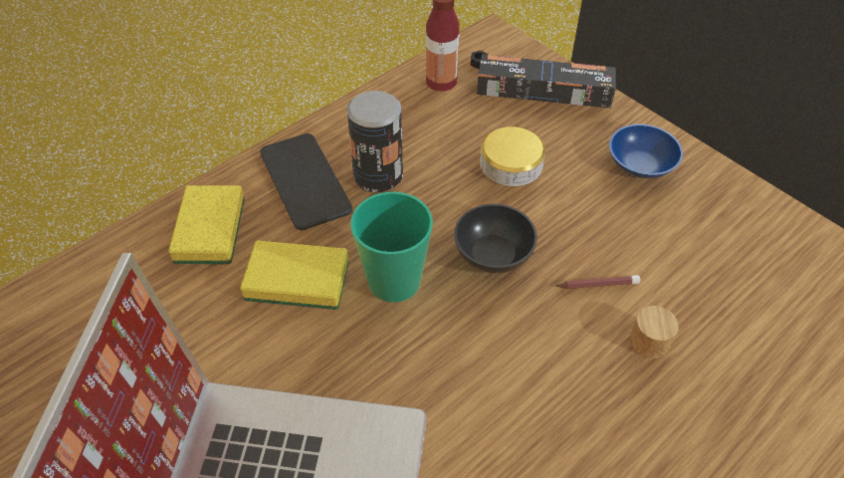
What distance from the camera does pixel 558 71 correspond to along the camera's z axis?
1108mm

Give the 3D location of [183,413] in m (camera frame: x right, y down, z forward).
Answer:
(-0.236, 0.173, 0.763)

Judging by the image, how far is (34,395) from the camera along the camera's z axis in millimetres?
820

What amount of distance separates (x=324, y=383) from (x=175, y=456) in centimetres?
16.7

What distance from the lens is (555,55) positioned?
1.191 m

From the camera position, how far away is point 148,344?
0.689m

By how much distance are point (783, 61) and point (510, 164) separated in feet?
1.739

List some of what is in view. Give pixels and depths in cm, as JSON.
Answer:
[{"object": "bottle", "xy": [442, 46], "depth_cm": 107.5}, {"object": "phone", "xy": [306, 181], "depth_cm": 100.9}]

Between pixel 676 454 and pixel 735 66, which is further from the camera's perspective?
pixel 735 66

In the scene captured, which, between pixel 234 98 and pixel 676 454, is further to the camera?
pixel 234 98

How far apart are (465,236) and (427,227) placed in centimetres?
10.3

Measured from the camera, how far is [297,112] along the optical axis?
2438 millimetres

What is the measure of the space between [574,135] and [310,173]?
37.0 cm

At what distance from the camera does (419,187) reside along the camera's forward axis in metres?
1.013

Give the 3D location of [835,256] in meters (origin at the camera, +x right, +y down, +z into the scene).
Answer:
(0.505, 0.021, 0.941)

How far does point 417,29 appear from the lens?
2715 millimetres

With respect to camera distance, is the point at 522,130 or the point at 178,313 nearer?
the point at 178,313

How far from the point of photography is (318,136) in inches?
42.31
